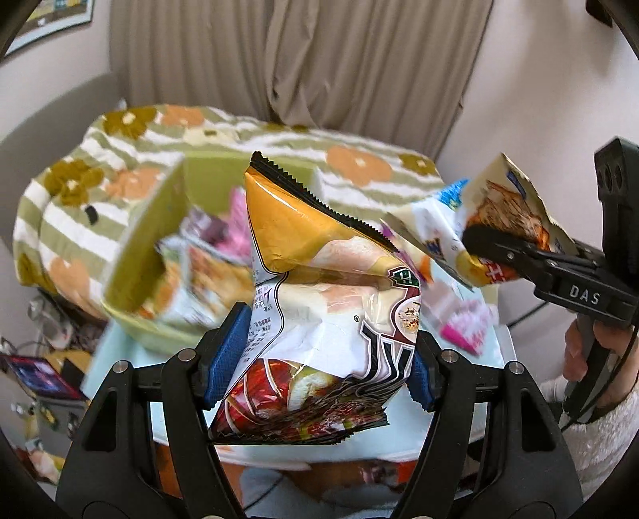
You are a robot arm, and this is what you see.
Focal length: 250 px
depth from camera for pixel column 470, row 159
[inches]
44.0 in
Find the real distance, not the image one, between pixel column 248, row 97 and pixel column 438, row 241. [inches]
50.7 in
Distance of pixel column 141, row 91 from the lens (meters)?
0.913 m
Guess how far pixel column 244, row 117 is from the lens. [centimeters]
118.7 cm
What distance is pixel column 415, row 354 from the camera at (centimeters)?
8.1 cm
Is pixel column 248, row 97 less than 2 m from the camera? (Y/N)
Y
